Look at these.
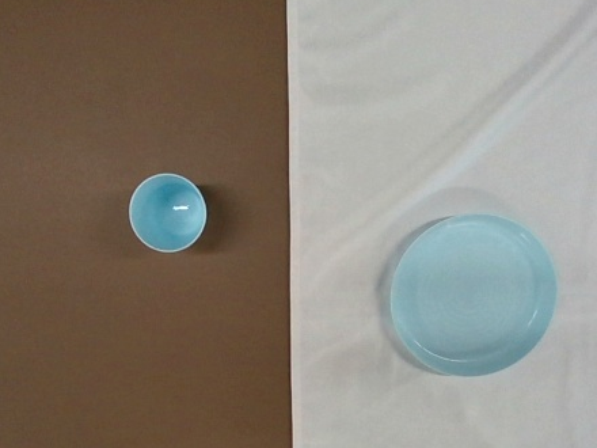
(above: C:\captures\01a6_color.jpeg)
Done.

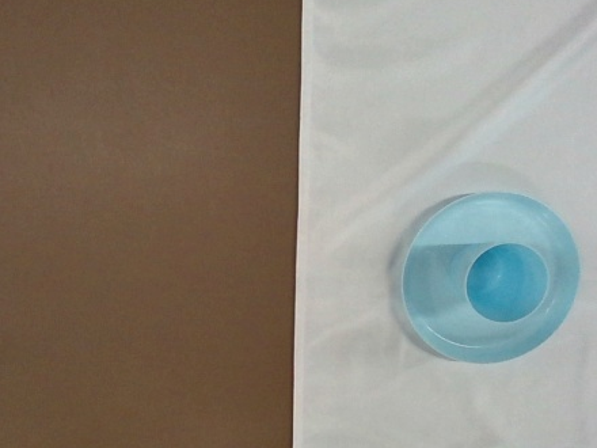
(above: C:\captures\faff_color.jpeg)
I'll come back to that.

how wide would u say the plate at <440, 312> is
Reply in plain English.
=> About 186 mm across.
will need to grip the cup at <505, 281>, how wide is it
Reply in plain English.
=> About 80 mm.
